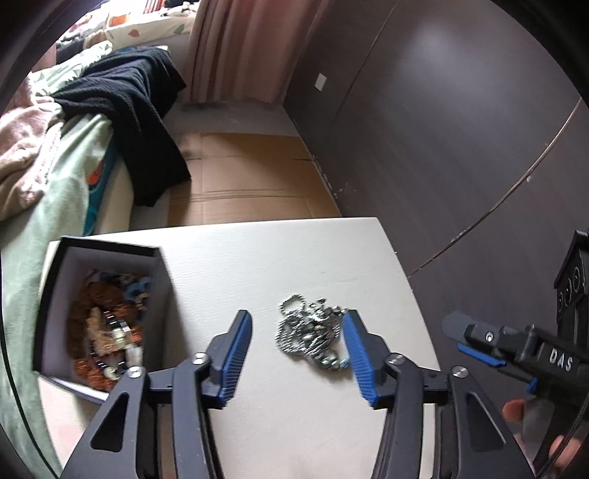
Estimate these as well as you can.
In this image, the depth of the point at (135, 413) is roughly 4 centimeters.
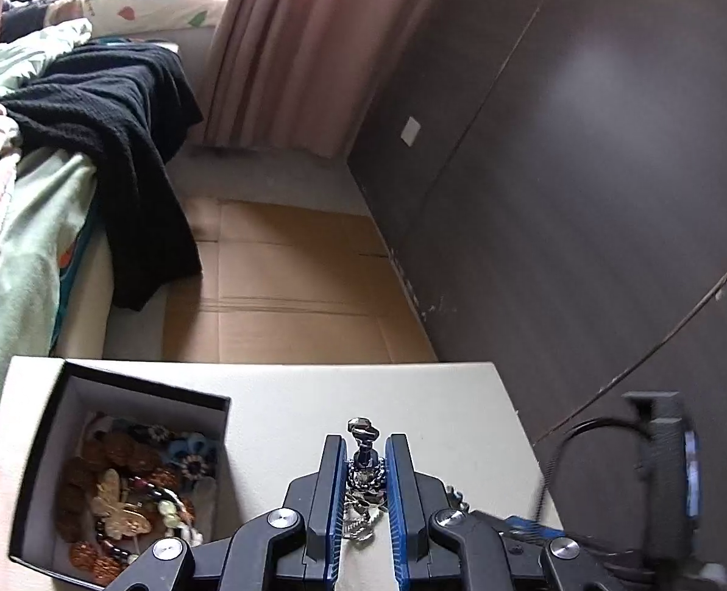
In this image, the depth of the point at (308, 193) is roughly 137 centimeters.
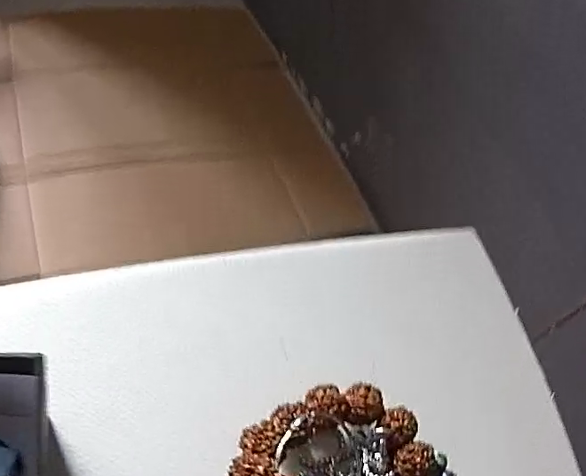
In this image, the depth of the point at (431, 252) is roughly 32 centimeters.
